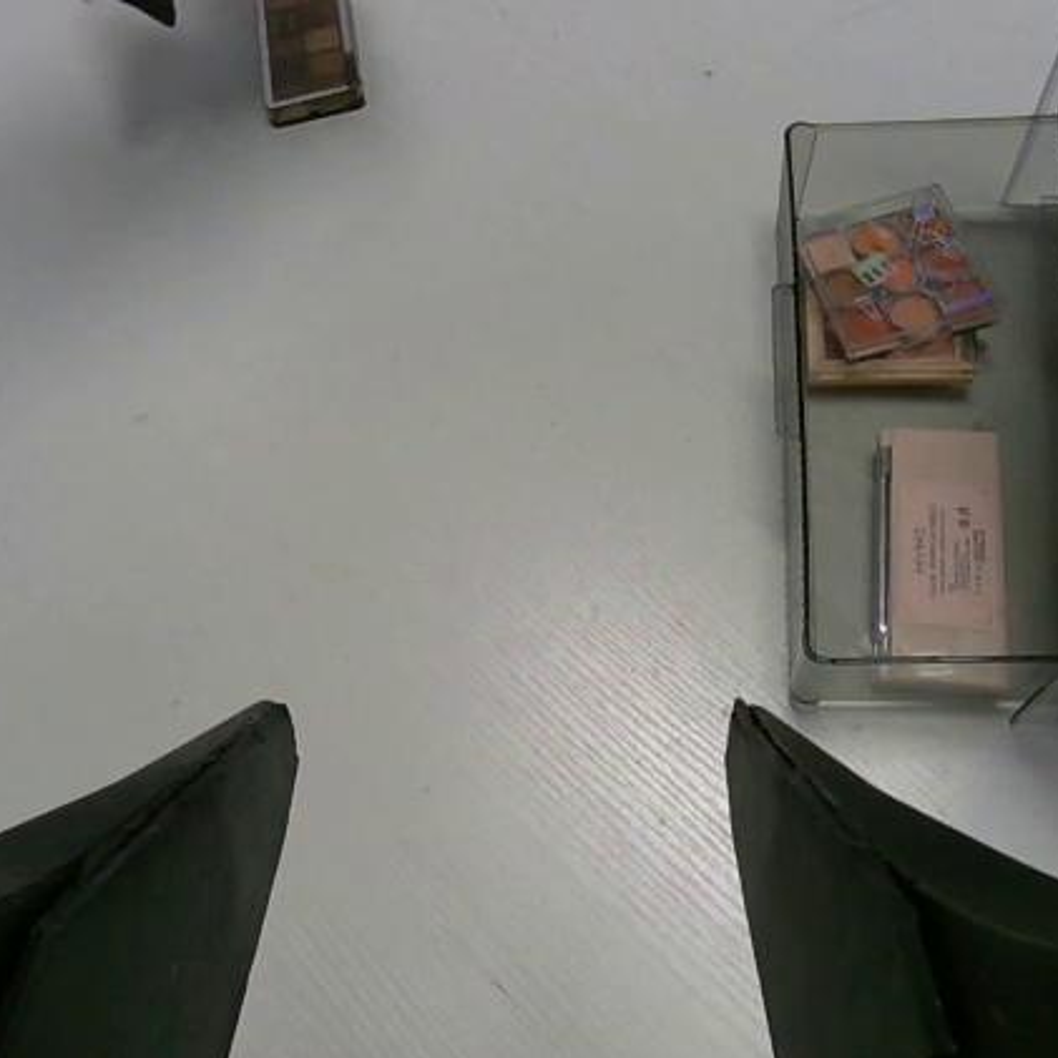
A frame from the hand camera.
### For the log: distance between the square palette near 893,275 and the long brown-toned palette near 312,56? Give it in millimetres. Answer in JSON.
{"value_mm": 338}

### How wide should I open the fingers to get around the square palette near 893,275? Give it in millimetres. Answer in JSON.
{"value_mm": 65}

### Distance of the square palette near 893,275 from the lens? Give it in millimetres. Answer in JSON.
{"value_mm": 406}

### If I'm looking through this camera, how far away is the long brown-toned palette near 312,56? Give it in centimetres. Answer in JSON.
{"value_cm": 52.7}

